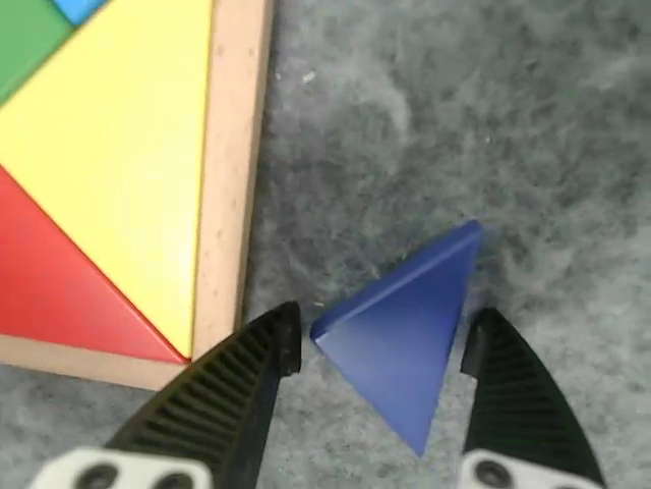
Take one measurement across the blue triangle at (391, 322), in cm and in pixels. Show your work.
Actual size ≈ 3.3 cm
Endpoints: (335, 307), (452, 339)
Apparent size = √((452 − 335)² + (339 − 307)²) = 121 px
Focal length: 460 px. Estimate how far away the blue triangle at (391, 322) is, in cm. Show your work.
Distance = focal length × actual size / apparent size = 460 × 3.3 / 121 = 12.5 cm
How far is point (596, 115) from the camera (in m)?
0.105
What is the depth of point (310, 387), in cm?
14.9
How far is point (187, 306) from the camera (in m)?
0.142
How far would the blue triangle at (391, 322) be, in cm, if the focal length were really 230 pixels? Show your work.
Distance = focal length × actual size / apparent size = 230 × 3.3 / 121 = 6.3 cm
